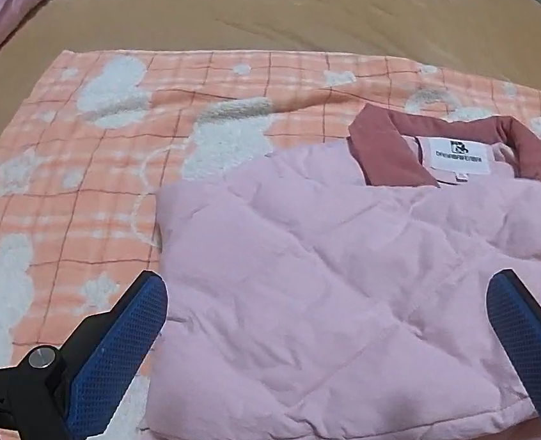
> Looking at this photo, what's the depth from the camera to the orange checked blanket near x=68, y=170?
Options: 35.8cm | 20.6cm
35.8cm
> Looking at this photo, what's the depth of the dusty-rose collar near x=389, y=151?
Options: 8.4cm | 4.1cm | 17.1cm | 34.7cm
34.7cm
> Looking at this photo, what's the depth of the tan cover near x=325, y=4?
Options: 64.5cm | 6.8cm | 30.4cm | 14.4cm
64.5cm
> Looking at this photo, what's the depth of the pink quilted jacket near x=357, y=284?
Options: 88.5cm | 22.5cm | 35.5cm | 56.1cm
22.5cm
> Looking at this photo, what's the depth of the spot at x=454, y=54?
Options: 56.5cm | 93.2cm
56.5cm
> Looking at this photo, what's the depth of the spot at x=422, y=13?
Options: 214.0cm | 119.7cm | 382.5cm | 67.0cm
67.0cm
